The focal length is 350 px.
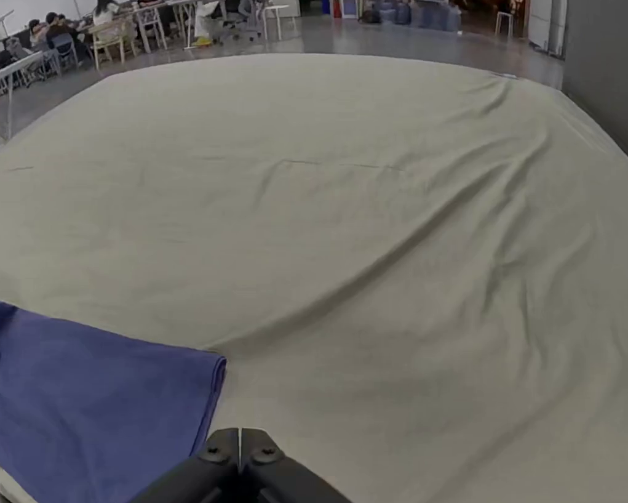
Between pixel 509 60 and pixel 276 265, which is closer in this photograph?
pixel 276 265

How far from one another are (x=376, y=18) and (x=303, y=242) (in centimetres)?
625.1

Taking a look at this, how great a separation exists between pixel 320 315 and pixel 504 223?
0.311 metres

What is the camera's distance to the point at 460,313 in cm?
35.5

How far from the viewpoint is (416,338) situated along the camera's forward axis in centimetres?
33.4

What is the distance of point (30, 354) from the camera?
28.7cm

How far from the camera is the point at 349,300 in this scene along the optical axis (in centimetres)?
36.8

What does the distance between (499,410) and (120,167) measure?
719 mm

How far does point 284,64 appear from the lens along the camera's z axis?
1108mm

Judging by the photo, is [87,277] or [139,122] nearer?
[87,277]

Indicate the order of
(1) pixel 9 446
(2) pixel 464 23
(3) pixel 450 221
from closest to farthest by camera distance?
(1) pixel 9 446
(3) pixel 450 221
(2) pixel 464 23

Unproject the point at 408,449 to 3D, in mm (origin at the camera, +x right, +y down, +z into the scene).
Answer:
(85, 159, 255)

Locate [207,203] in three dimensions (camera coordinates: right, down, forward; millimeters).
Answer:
(-156, -73, 499)

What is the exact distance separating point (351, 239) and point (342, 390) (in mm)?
198

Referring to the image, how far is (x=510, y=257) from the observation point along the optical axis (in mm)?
418

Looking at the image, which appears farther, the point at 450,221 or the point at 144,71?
the point at 144,71

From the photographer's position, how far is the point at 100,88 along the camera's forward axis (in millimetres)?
1188

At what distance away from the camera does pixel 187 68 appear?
1.213 metres

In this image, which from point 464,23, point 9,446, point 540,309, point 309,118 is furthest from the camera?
point 464,23

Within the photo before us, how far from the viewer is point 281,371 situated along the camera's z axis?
307 mm

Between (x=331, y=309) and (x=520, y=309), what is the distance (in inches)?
8.66

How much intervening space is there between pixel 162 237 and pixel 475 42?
5.823 meters

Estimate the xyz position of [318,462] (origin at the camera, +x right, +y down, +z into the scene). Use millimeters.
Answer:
(10, 166, 247)
